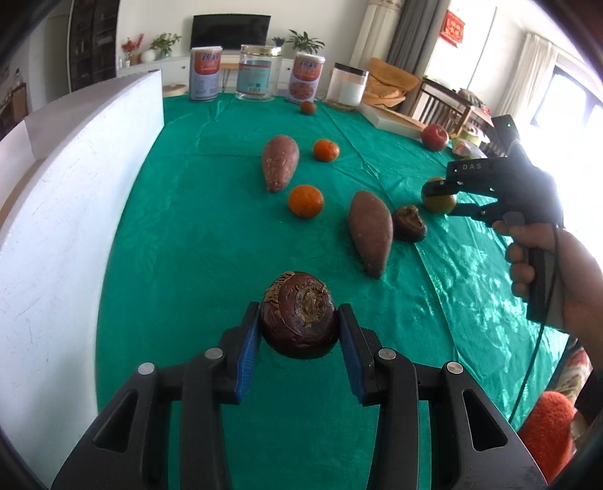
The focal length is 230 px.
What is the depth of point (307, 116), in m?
0.39
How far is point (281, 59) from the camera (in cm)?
36.2
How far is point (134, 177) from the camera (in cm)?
19.0
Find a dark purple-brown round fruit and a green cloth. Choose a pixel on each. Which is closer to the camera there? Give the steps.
Dark purple-brown round fruit: at (300, 320), depth ≈ 10.0 cm
Green cloth: at (211, 264), depth ≈ 16.3 cm
Compare the depths: 10.0 < 16.3
Answer: dark purple-brown round fruit
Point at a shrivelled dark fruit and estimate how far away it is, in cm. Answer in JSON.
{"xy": [409, 222], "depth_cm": 21.0}
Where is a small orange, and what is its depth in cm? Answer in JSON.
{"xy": [308, 107], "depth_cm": 38.4}
